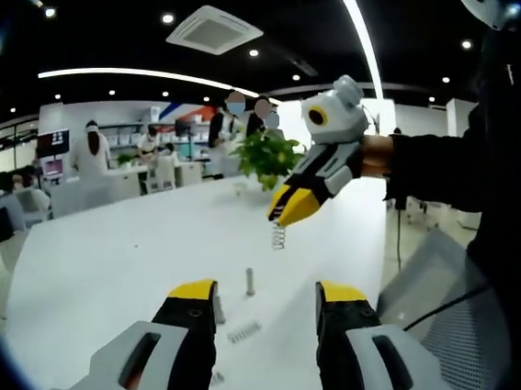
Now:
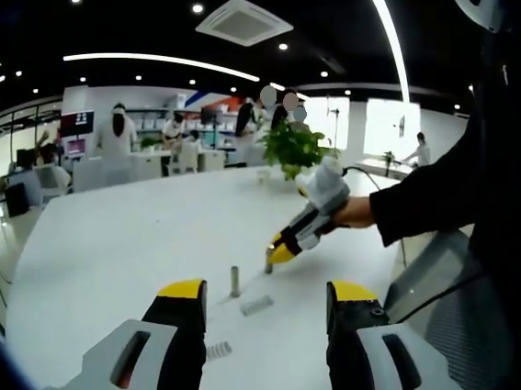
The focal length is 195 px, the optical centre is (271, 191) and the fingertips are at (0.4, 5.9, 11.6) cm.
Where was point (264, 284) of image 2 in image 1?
[249, 308]
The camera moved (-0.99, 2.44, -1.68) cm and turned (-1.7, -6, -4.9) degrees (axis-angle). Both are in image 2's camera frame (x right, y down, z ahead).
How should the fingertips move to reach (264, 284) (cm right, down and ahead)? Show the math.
Same point in image 1: (249, 308)
Lens distortion: too large to triangulate
Depth by eye ~ 32.0 cm
Right of the camera ~ -1.3 cm
Down from the camera ~ 16.5 cm
Offset = (right, down, depth) - fingertips = (-1.3, 16.5, 32.0) - (0.4, 5.9, 11.6) = (-1.7, 10.6, 20.4) cm
Between the fingers? no
